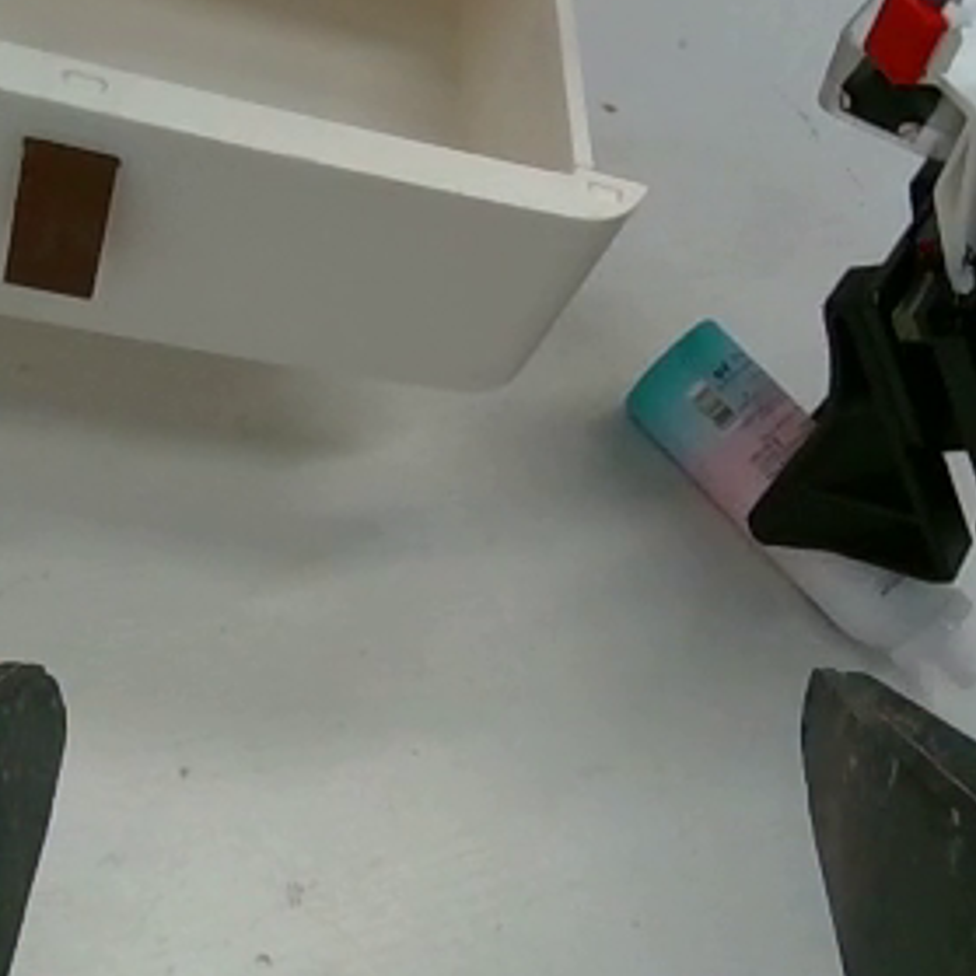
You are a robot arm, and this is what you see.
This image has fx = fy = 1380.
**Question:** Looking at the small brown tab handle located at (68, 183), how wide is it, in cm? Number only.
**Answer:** 2

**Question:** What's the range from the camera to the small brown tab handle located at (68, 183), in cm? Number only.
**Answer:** 30

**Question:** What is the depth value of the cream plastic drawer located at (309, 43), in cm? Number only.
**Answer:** 41

